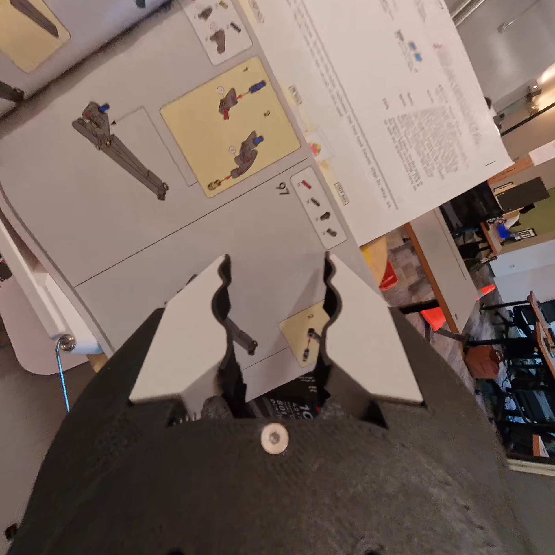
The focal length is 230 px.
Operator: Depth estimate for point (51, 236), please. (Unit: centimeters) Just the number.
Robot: 15.5
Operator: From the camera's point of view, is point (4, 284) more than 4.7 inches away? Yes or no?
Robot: Yes
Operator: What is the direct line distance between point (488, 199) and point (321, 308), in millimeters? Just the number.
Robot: 3326
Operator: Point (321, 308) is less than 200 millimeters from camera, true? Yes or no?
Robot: Yes
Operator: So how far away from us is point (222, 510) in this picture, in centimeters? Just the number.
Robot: 4.0
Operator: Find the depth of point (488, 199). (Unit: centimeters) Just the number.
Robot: 248.6
